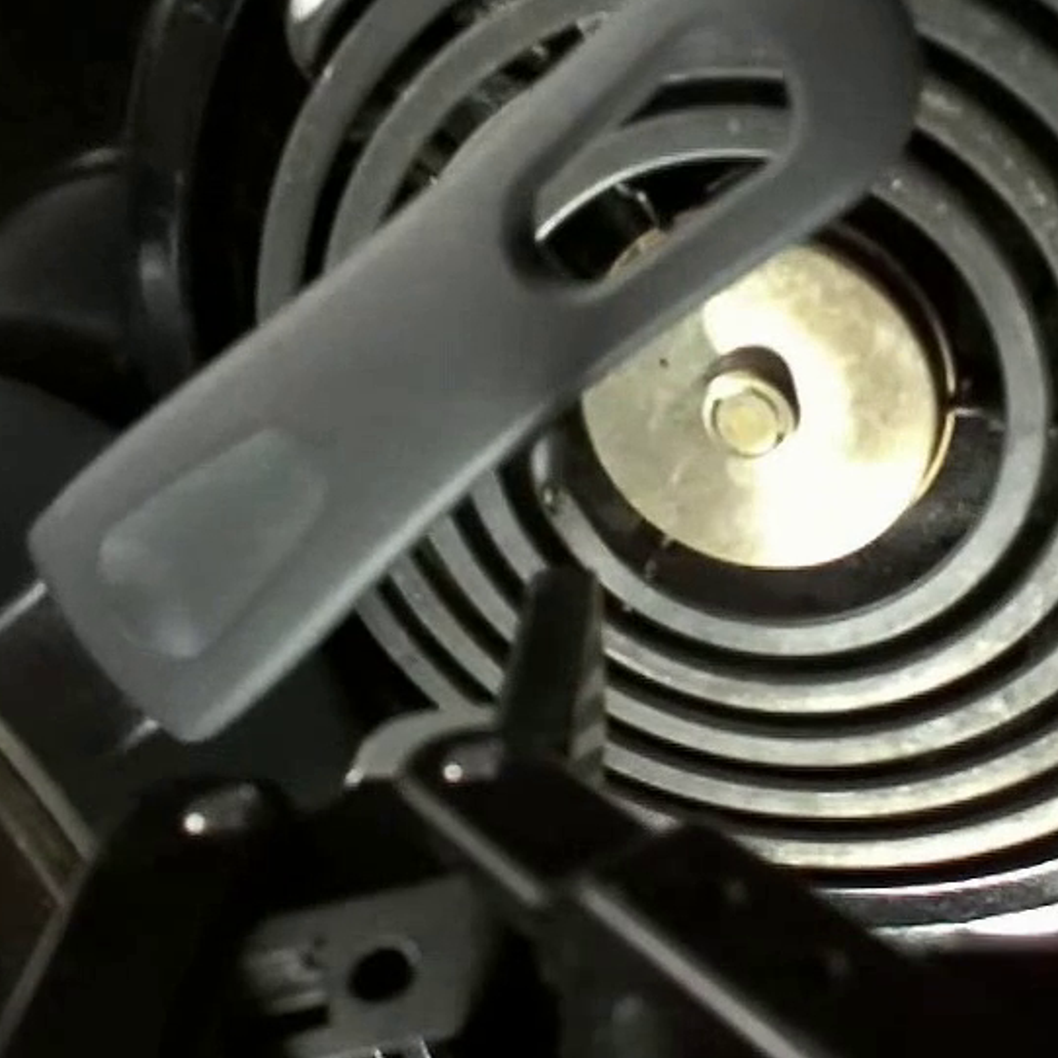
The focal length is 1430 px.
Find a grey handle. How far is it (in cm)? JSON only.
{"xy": [221, 533], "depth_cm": 17.7}
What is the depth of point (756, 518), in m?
0.242
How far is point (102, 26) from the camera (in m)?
0.244
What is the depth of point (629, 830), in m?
0.100
